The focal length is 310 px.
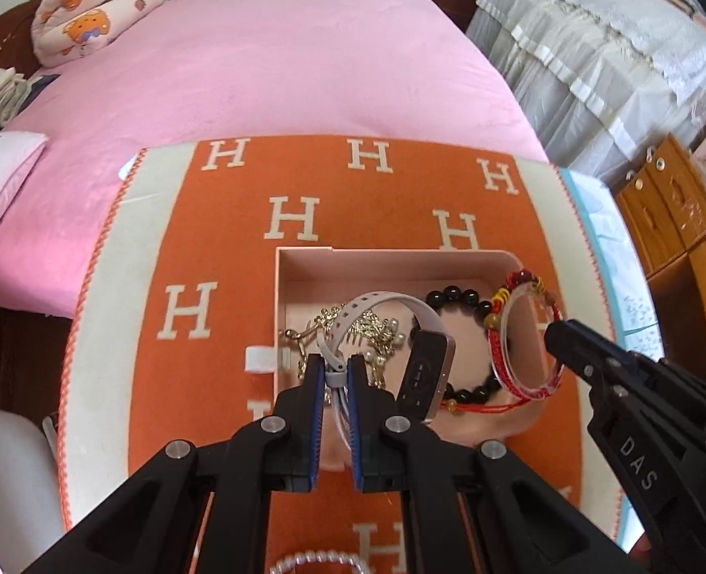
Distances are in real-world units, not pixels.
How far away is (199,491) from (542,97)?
65.31 inches

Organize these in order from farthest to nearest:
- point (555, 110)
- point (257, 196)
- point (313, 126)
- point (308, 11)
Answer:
point (555, 110) → point (308, 11) → point (313, 126) → point (257, 196)

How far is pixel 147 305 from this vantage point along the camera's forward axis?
21.4 cm

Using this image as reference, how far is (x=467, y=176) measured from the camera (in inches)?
12.16

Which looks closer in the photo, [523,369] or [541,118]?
[523,369]

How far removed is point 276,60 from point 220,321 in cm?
71.0

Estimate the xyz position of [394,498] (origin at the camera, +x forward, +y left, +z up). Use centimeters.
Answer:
(17.9, -3.0, -14.5)

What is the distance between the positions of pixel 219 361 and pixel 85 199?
1.581ft

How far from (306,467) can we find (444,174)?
307 mm

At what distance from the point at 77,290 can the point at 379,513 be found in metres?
0.561

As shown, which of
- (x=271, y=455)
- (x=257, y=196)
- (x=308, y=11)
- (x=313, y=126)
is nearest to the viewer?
(x=271, y=455)

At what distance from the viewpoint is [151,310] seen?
213mm

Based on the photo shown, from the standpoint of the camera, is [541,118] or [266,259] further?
[541,118]

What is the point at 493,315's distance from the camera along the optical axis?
0.127m

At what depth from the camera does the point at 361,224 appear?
0.265m

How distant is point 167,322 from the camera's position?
211mm

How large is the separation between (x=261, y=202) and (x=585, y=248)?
0.359 meters

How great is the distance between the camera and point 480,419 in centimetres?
20.2

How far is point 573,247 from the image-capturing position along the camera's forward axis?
11.37 inches

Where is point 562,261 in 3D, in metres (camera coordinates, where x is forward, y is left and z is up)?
(0.278, -0.222, 0.025)

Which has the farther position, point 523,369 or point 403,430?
point 523,369

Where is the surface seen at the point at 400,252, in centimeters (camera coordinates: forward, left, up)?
(20.5, -3.1, 2.3)

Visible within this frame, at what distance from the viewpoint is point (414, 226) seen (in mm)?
271
